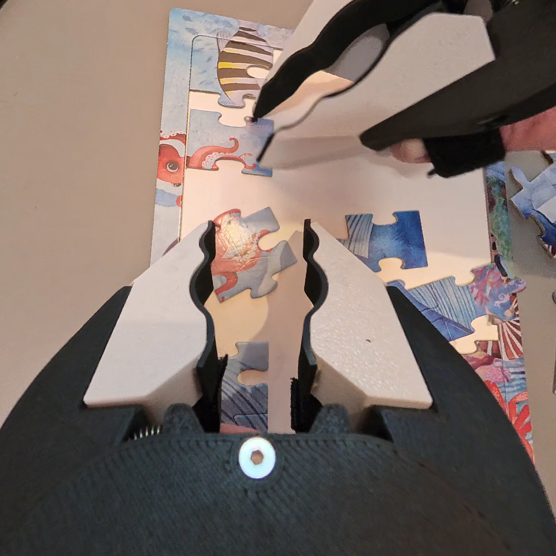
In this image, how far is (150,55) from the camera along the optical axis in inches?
5.83

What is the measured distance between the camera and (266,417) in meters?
0.152

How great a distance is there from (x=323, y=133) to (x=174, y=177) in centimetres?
8.0

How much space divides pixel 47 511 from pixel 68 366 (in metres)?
0.031

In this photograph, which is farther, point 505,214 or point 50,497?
point 505,214

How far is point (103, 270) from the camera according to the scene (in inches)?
5.40

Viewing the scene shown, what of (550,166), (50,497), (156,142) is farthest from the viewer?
(550,166)

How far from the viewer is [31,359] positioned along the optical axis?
5.04 inches

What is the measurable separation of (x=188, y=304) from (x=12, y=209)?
11.6 cm

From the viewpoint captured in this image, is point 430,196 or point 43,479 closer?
point 43,479

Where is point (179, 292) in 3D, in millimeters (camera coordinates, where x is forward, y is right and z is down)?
(89, -31, 4)

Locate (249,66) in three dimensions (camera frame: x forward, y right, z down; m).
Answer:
(0.161, -0.017, -0.124)

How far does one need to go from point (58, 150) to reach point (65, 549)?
15.9cm

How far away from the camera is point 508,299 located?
0.191 m

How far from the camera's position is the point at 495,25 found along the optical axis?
0.252 feet

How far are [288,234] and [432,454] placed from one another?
119mm

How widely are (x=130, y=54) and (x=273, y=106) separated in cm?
8.4

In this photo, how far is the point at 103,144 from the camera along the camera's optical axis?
14.0 centimetres

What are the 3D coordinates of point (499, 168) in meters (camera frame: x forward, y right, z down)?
(0.198, 0.145, -0.073)

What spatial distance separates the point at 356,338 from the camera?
0.256 feet

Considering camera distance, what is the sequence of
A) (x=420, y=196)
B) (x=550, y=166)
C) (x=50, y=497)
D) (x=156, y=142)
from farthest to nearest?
(x=550, y=166) > (x=420, y=196) > (x=156, y=142) > (x=50, y=497)

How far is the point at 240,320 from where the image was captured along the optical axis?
0.498ft
